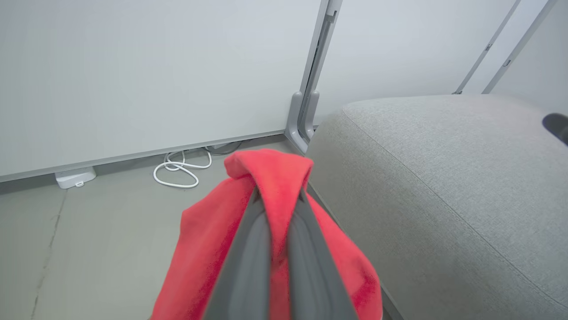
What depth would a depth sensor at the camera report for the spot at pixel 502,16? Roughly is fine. I'd say 99 cm.
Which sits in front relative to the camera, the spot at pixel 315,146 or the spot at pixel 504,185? Looks like the spot at pixel 504,185.
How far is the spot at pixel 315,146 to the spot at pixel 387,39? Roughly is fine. Close to 55 cm.
